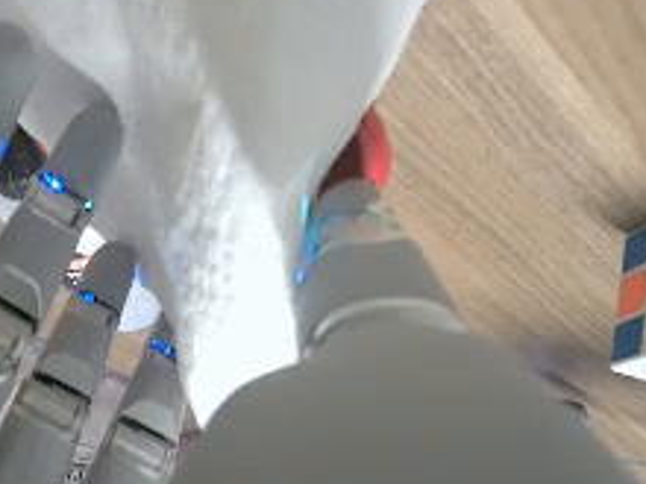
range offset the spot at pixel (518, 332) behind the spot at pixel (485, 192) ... 12.8 centimetres
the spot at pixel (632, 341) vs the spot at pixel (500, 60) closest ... The spot at pixel (500, 60)
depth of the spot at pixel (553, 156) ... 29.1 centimetres
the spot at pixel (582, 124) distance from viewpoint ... 27.4 centimetres
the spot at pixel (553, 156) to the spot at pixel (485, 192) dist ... 3.3 centimetres
